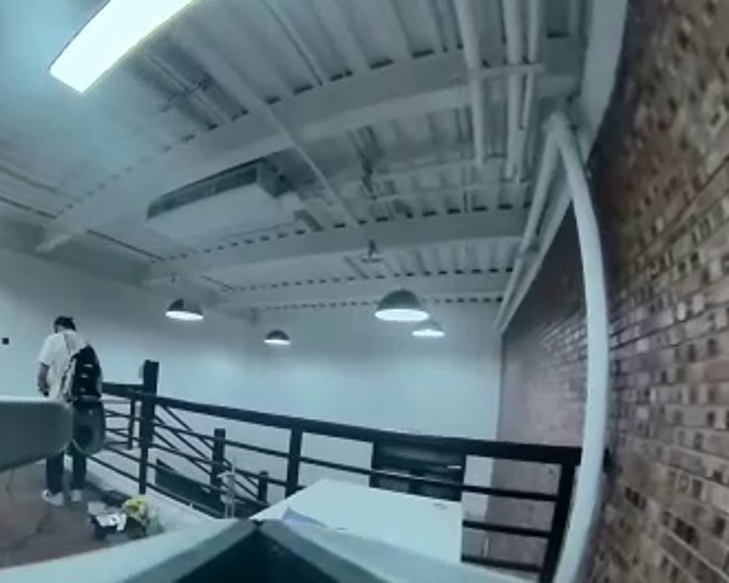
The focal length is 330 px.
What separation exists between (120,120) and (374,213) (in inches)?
99.65

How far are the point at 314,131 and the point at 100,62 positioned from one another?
124.0 centimetres

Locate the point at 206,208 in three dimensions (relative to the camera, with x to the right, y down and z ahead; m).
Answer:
(-1.358, -0.789, 2.776)

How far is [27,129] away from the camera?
172.9 centimetres

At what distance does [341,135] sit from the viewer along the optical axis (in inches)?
98.73

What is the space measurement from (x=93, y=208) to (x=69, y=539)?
308.4 cm

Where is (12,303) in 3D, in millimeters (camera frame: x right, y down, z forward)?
(-4402, -73, 2785)

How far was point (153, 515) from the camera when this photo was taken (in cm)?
167.7

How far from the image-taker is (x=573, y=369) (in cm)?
208.5

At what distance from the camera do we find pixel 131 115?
196.1 cm

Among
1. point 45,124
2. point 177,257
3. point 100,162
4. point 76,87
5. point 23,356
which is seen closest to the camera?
point 76,87

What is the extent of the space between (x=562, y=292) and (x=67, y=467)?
13.824ft

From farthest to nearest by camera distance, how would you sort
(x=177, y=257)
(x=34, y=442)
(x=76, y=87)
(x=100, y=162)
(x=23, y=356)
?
(x=177, y=257), (x=23, y=356), (x=100, y=162), (x=76, y=87), (x=34, y=442)

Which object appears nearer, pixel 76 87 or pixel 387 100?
pixel 76 87

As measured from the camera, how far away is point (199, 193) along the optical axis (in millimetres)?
2688

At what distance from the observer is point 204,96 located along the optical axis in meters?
1.947

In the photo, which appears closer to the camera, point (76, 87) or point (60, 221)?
point (76, 87)

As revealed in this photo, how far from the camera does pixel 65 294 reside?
11.486ft

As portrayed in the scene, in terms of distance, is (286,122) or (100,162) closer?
(286,122)

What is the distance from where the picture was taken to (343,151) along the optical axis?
2.681 m

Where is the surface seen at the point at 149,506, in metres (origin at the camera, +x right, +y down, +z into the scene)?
(-1.499, 1.557, 1.753)

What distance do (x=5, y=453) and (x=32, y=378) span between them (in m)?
5.110

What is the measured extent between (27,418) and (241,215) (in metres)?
3.084
